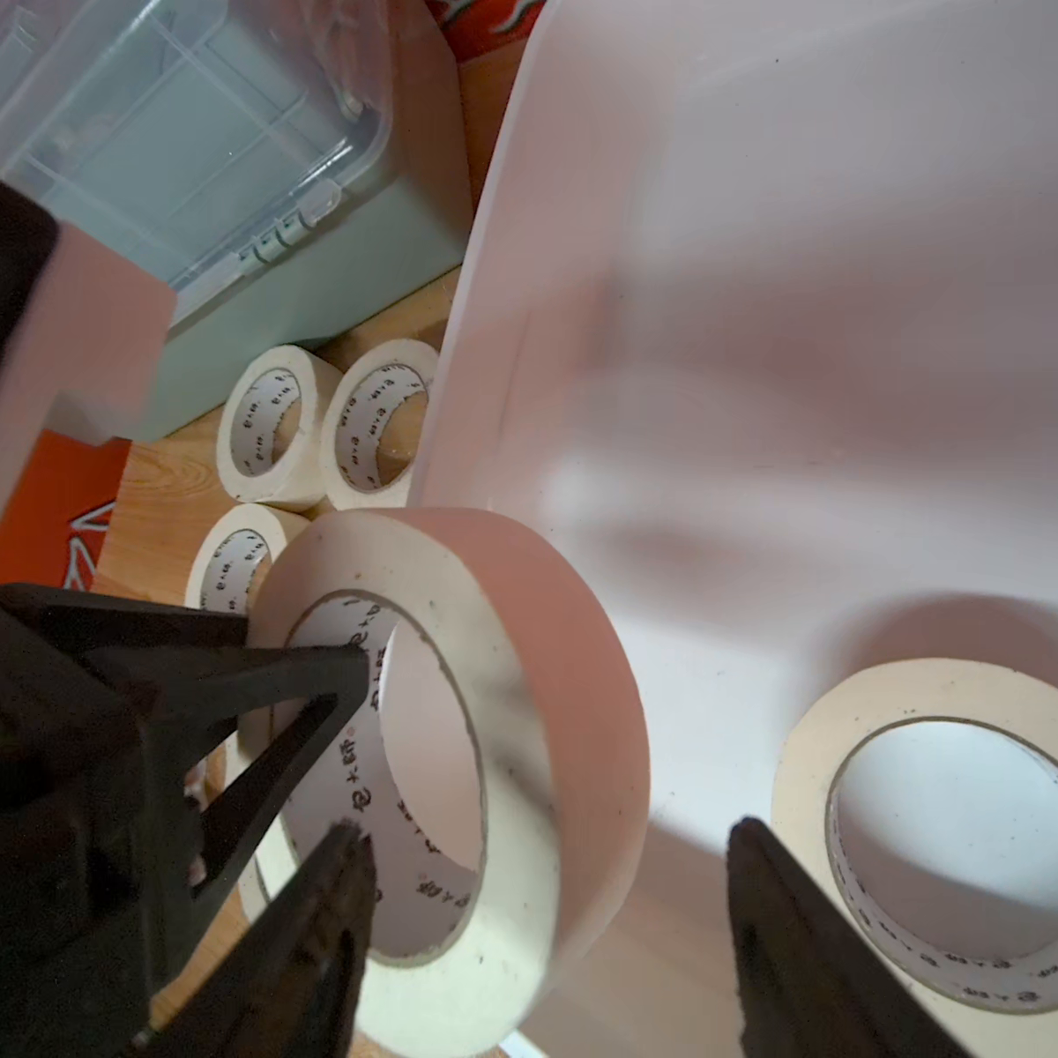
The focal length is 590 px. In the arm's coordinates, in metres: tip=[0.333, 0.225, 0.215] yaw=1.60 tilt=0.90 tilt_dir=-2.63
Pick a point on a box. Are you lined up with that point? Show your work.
Box: at (906, 366)
Where the gripper would land, going straight down: (775, 773)
Gap right in the image ≈ 0.074 m
Gap up in the image ≈ 0.163 m
Image right, in the arm's axes = (cos(yaw), sin(yaw)) = (cos(1.60), sin(1.60)) = (-0.029, 1.000)
Image up, in the arm's axes = (-sin(yaw), cos(yaw)) = (-1.000, -0.029)
Move = gap right × image right + gap up × image up = 0.074 × (-0.029, 1.000) + 0.163 × (-1.000, -0.029) = (-0.165, 0.069) m
Goal = tip + move = (0.333, 0.225) + (-0.165, 0.069) = (0.168, 0.294) m
Length of the move = √((-0.165)² + 0.069²) = 0.179 m
Lined up (within 0.02 m)? 0.179 ≥ 0.02, so no
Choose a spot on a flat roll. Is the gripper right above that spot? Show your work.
Flat roll: at (980, 691)
Where the gripper would land, going straight down: (775, 773)
Gap right in the image ≈ 0.075 m
Gap up in the image ≈ 0.029 m
Image right, in the arm's axes = (cos(yaw), sin(yaw)) = (cos(1.60), sin(1.60)) = (-0.029, 1.000)
Image up, in the arm's axes = (-sin(yaw), cos(yaw)) = (-1.000, -0.029)
Move = gap right × image right + gap up × image up = 0.075 × (-0.029, 1.000) + 0.029 × (-1.000, -0.029) = (-0.031, 0.074) m
Goal = tip + move = (0.333, 0.225) + (-0.031, 0.074) = (0.302, 0.299) m
Length of the move = √((-0.031)² + 0.074²) = 0.080 m
Lined up (within 0.02 m)? 0.080 ≥ 0.02, so no
